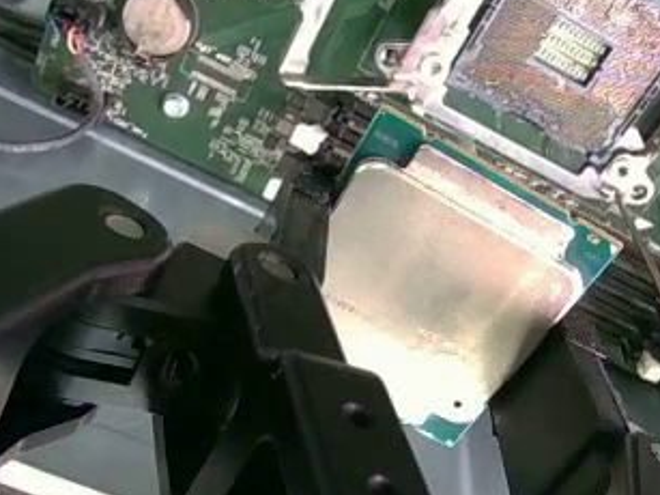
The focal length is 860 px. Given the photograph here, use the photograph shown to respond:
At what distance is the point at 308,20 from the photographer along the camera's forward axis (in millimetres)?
256

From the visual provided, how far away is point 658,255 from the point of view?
291 mm

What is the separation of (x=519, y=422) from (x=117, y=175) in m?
0.165

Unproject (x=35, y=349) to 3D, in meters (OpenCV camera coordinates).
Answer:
(-0.036, 0.013, 0.105)

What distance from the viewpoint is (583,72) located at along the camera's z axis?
0.261 meters

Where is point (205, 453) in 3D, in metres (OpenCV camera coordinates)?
(-0.016, 0.026, 0.107)

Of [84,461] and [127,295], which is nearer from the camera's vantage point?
[127,295]

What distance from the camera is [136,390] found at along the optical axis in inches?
4.41

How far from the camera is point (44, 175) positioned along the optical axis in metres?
0.248

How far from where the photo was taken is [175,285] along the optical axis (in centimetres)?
11.4

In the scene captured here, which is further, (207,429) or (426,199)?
(426,199)

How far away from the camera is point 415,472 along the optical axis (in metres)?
0.084

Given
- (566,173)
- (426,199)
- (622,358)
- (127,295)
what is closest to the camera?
(127,295)

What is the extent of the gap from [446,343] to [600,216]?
15.5 cm

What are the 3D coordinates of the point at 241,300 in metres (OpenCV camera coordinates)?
(-0.011, 0.007, 0.108)

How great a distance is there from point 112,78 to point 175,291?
178mm

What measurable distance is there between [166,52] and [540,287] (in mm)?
157

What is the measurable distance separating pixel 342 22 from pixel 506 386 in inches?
5.66

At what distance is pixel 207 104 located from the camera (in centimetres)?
27.7

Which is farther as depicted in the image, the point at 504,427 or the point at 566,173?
the point at 566,173

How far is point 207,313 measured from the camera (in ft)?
0.367

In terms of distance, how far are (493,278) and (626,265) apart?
0.533 feet

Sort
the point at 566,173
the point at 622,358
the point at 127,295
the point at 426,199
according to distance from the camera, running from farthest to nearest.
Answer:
the point at 622,358, the point at 566,173, the point at 426,199, the point at 127,295
